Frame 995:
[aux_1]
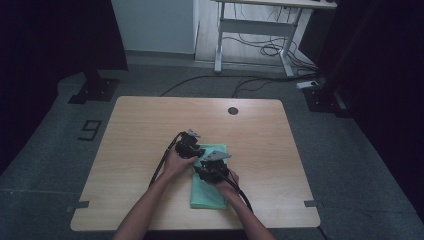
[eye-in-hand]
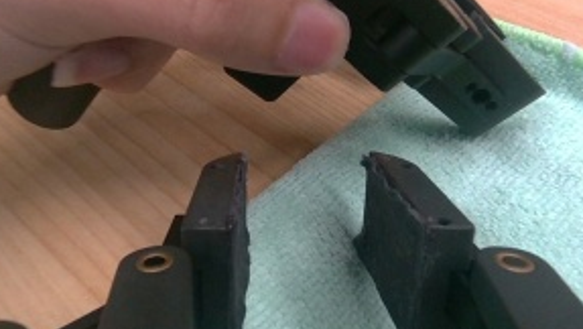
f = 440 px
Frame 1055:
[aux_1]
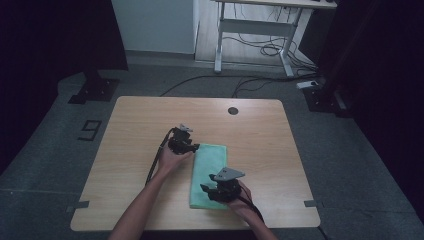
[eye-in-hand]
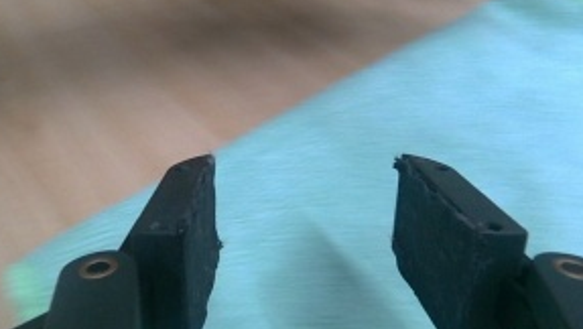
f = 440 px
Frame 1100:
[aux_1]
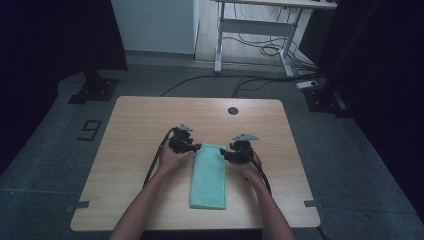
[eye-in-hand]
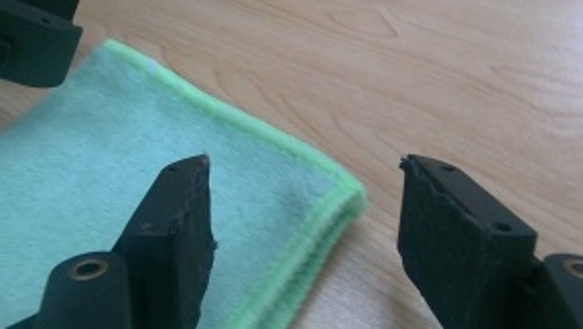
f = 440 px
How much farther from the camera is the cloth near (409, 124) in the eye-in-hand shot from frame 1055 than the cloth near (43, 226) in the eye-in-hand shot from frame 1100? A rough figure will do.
41 millimeters
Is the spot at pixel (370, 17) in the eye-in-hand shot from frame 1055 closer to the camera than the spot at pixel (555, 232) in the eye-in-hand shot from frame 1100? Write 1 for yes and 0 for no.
0
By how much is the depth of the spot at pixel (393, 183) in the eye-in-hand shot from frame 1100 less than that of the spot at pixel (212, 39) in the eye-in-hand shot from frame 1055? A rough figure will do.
71 millimeters
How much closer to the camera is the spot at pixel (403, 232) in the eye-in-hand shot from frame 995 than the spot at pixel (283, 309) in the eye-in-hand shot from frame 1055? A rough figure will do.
51 millimeters
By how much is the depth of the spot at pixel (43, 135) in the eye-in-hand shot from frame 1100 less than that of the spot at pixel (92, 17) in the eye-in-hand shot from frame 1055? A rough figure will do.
70 millimeters
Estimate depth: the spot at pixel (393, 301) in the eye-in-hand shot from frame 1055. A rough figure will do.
134 millimeters
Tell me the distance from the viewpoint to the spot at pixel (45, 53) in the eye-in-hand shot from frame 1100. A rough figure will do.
135 millimeters
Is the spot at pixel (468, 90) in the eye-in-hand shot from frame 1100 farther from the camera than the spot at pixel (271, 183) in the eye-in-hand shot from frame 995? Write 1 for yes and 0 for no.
1
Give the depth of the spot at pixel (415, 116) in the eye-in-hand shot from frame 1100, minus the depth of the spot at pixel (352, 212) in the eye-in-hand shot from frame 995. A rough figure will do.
36 millimeters
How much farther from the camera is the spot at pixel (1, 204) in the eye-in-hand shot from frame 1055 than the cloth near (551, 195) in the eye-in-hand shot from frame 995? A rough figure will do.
38 millimeters
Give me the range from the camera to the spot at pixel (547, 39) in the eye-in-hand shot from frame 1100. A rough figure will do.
172 millimeters
